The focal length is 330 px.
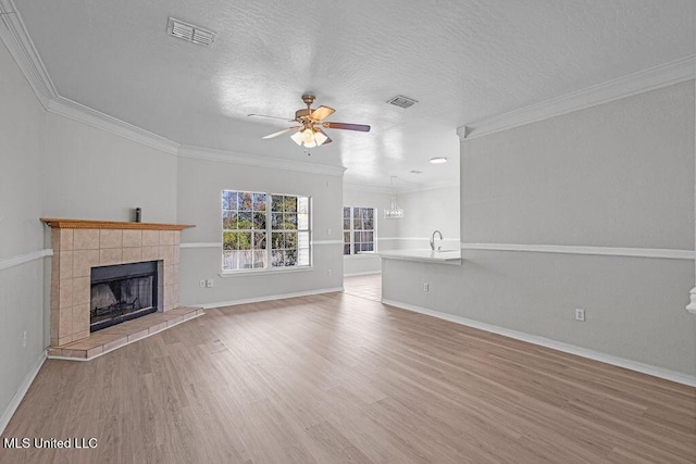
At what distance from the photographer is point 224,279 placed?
18.9 ft

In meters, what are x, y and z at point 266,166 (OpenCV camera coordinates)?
(-1.51, -1.21, 6.23)

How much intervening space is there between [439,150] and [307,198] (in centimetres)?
275

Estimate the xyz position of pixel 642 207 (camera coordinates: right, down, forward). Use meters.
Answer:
(2.66, -0.23, 3.03)

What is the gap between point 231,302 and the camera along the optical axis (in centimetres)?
579

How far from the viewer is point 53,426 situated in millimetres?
2199

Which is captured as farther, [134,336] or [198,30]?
[134,336]

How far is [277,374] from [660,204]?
3690 mm

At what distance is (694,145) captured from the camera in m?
2.75

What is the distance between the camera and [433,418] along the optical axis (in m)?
2.26

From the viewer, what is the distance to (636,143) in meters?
3.06

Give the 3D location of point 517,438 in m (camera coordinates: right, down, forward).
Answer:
(1.03, 1.26, 2.04)

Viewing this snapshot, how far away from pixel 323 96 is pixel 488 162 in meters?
2.29

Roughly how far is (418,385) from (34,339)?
3459mm

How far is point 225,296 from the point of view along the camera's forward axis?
5.77 m

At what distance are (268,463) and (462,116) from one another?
3956mm

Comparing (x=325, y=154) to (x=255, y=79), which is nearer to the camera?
(x=255, y=79)

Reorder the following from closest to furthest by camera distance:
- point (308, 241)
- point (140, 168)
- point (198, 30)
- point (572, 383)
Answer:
point (198, 30) < point (572, 383) < point (140, 168) < point (308, 241)

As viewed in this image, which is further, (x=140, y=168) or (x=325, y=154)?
(x=325, y=154)

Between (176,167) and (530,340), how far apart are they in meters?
5.53

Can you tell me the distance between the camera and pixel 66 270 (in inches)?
138

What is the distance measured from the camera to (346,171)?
25.2 feet

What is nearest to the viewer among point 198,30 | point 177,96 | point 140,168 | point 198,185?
point 198,30
